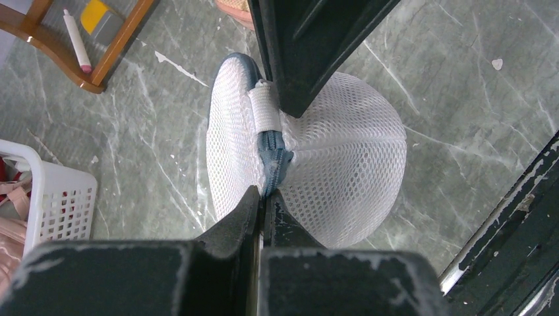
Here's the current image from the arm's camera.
point (315, 203) range from camera: 6 inches
camera range to point (362, 130): 7 inches
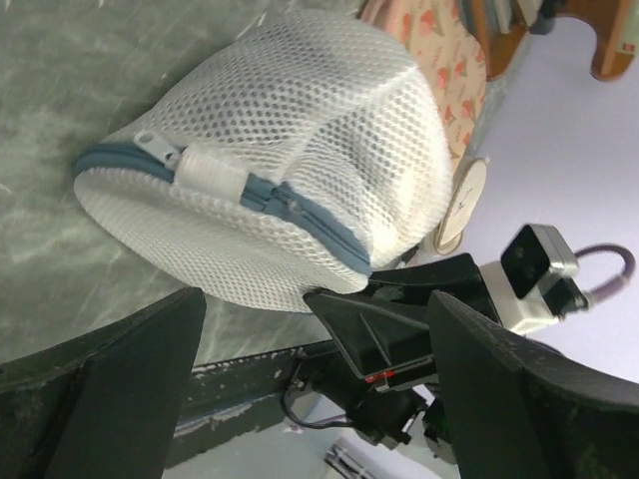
point (593, 128) range from camera: 29 inches
camera range to point (86, 63): 8 inches
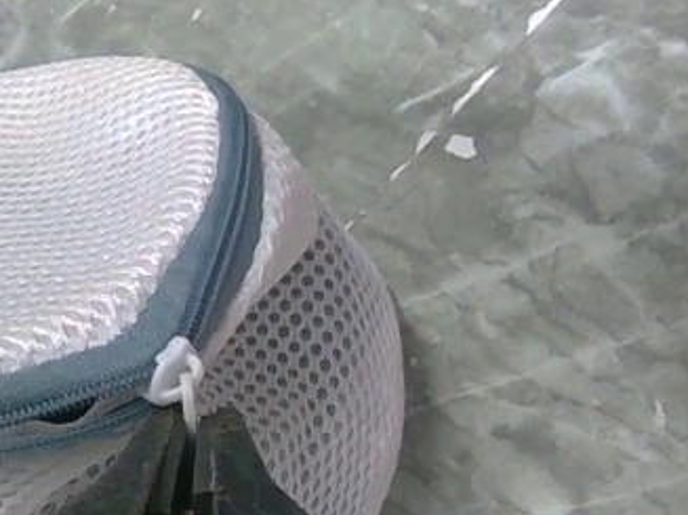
point (535, 488) range from camera: 9 inches
camera range to point (230, 268): 6 inches
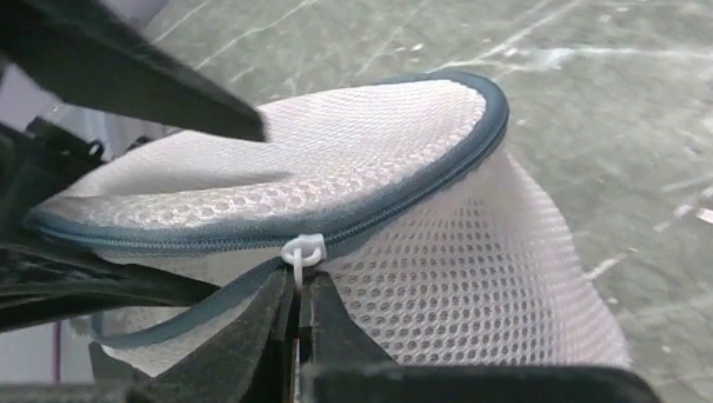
point (279, 269) range from camera: 5 inches
camera range to point (382, 57): 16 inches
